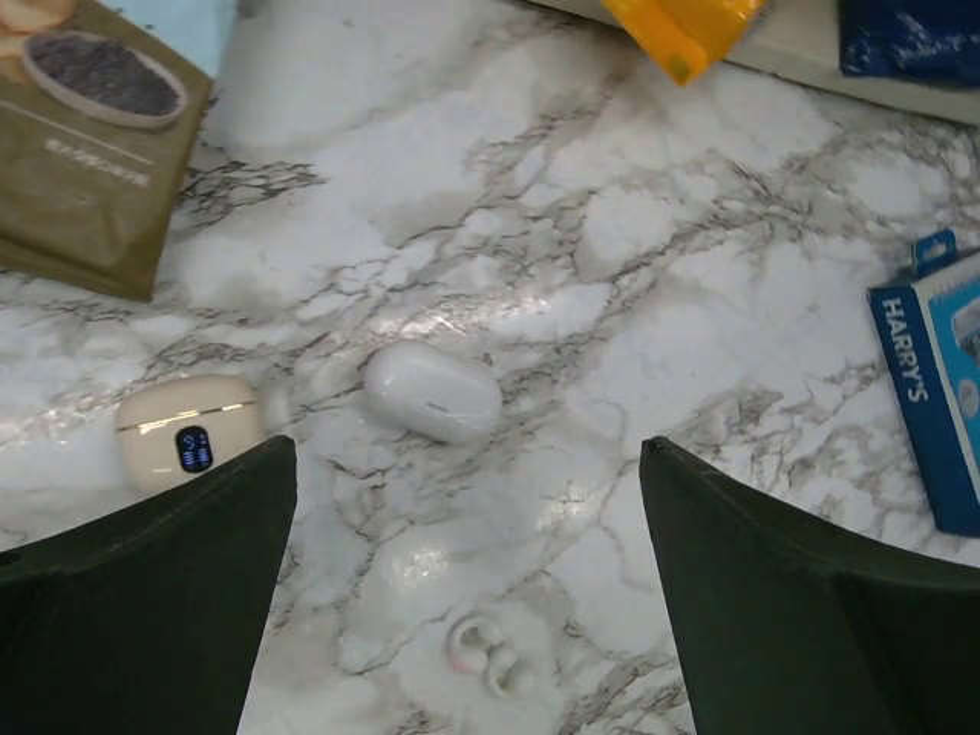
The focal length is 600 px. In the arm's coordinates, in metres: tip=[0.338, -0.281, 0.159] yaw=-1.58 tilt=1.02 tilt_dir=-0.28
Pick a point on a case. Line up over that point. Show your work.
Case: at (187, 435)
Where the gripper would land: (356, 440)
Error right in the image ≈ -0.070 m
Error up in the image ≈ 0.002 m
Image right, in the arm's axes = (cos(yaw), sin(yaw)) = (cos(-1.58), sin(-1.58)) = (-0.009, -1.000)
Image up, in the arm's axes = (-sin(yaw), cos(yaw)) = (1.000, -0.009)
Move = error right · image right + error up · image up = -0.070 · (-0.009, -1.000) + 0.002 · (1.000, -0.009) = (0.003, 0.070) m
Goal = tip + move = (0.338, -0.281) + (0.003, 0.070) = (0.341, -0.211) m
Distance to move = √(0.003² + 0.070²) = 0.070 m
Lined up before moving (within 0.02 m)? 0.070 ≥ 0.02, so no
